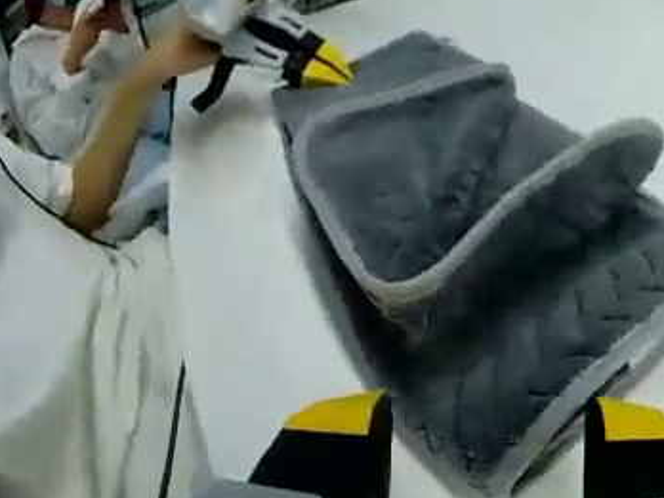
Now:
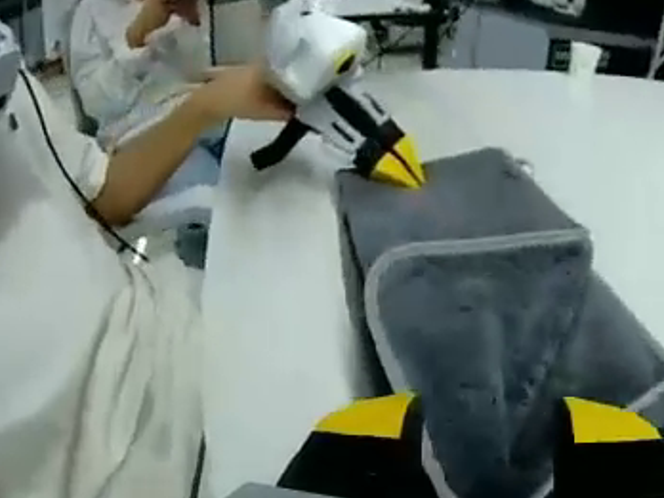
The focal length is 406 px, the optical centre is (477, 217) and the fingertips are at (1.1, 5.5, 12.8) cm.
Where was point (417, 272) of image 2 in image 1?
[342, 127]
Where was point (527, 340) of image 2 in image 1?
[453, 155]
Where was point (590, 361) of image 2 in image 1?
[524, 168]
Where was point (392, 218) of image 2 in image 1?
[324, 109]
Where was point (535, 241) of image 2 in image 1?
[451, 79]
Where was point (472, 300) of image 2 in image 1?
[395, 136]
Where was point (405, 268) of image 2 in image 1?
[330, 127]
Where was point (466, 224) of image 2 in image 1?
[388, 86]
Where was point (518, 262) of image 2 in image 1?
[438, 100]
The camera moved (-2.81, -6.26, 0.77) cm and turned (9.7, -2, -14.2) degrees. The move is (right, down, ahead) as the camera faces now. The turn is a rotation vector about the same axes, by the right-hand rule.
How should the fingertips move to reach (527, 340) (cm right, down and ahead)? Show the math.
In image 1: (453, 155)
Lens distortion: small
With the camera's turn undone = (453, 155) rotated by (-9.7, 2, 14.2) degrees = (475, 221)
Parallax in y = 221 − 340 = -119 px
Pixels from centre = 221 − 217 = 4 px
Depth = (focal length × move down − pixels from centre × move ahead) ÷ parallax = (406 × (-6.26) − 4 × 0.77) ÷ (-119) = (-2541.56 − 3.08) ÷ (-119) = -2544.64 ÷ (-119) = 21.4 cm
Right of the camera ≈ 2.7 cm
Down from the camera ≈ 6.7 cm
Offset = (right, down, depth) − fingertips = (2.7, 6.7, 21.4) − (1.1, 5.5, 12.8) = (1.6, 1.2, 8.6) cm
Between the fingers? no
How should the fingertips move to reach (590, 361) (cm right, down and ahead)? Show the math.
In image 1: (524, 168)
Lens distortion: too large to triangulate
Estimated depth ≈ 20.9 cm
Right of the camera ≈ 6.3 cm
Down from the camera ≈ 8.0 cm
Offset = (right, down, depth) − fingertips = (6.3, 8.0, 20.9) − (1.1, 5.5, 12.8) = (5.2, 2.5, 8.1) cm
Between the fingers? no
